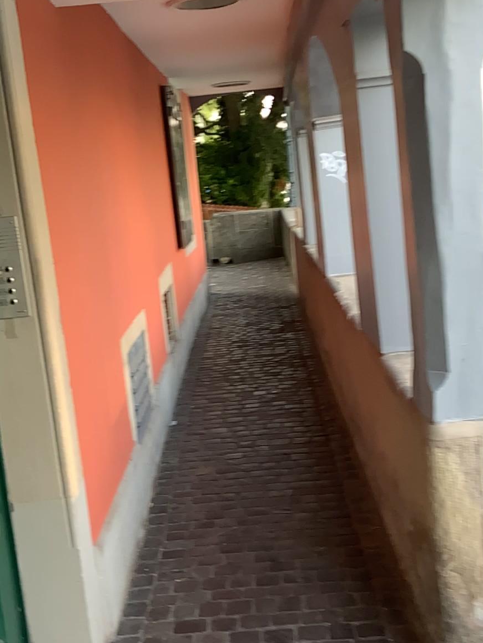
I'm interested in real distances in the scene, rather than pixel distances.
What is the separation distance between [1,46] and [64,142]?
609 millimetres

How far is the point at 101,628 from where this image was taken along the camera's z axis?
2810 mm

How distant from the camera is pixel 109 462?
11.3ft

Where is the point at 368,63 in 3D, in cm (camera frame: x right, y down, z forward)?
(44, -89, 310)

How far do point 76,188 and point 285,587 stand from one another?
1548 millimetres

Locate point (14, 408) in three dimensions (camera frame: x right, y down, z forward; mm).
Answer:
(-636, 245, 2481)

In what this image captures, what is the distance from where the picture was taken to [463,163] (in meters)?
2.19

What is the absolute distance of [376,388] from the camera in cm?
330

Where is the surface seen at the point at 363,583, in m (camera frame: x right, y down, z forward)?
(0.42, 0.91, 3.07)

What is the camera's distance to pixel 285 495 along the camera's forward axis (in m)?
3.88

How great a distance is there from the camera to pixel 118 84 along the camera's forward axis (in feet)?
15.1

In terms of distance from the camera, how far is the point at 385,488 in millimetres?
3387

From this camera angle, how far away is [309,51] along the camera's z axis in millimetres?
5016

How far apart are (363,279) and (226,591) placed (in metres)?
1.21

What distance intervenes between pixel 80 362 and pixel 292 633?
109 centimetres

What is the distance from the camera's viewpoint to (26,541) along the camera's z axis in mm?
2533
